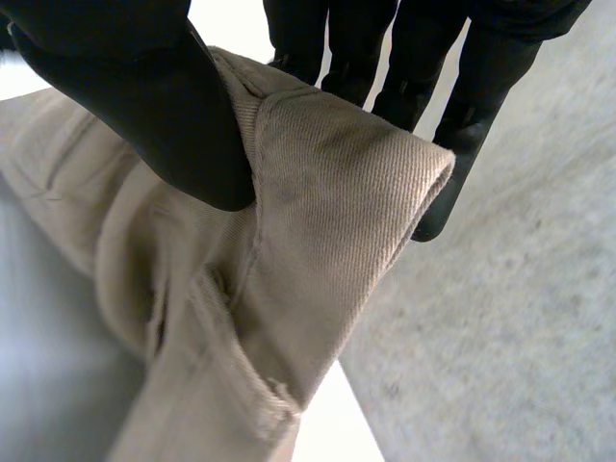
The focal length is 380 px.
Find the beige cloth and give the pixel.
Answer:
[327, 192]

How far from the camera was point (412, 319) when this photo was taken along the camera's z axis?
2.081 feet

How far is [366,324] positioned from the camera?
0.685 metres

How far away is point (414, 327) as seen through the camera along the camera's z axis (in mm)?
633

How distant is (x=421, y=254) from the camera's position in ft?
2.061
